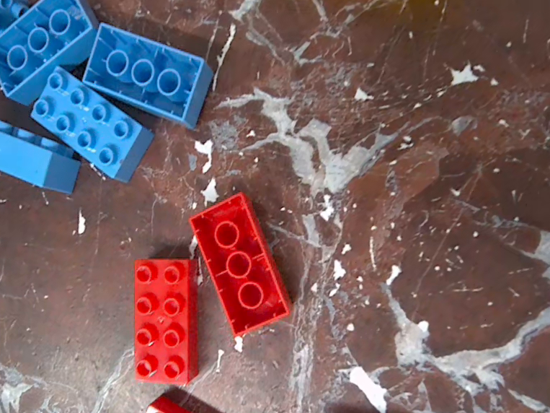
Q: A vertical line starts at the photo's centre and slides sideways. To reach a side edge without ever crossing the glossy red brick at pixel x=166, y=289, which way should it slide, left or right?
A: right
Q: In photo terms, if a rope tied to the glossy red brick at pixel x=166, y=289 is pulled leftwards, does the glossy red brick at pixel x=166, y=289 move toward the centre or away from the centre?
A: away from the centre
